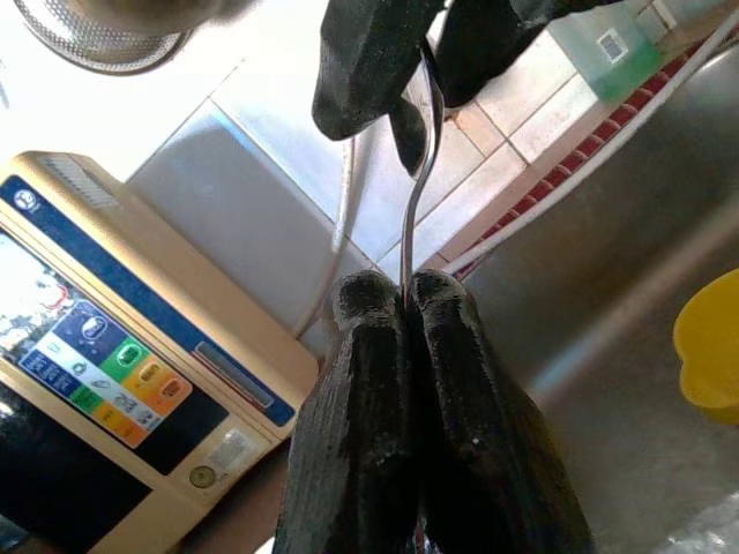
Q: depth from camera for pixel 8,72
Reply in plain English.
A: Pixel 8,72 lies at roughly 450 millimetres from the camera.
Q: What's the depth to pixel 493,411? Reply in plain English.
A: Relative to the camera, pixel 493,411 sits at a depth of 61 millimetres.
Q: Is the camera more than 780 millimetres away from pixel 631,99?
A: No.
